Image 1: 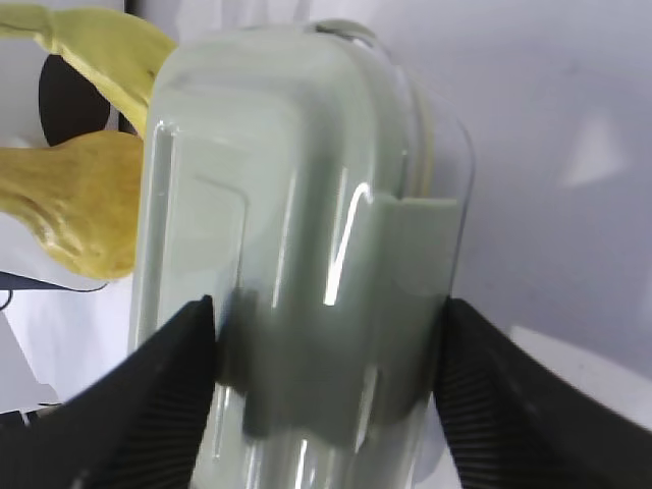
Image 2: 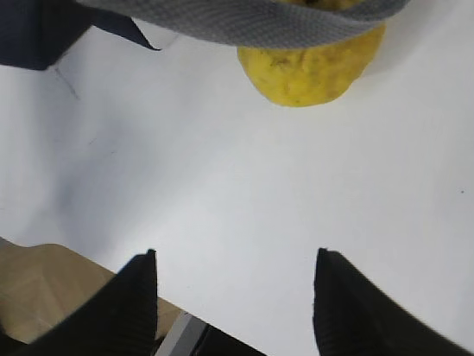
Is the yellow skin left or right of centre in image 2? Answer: Right
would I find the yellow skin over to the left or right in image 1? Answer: Left
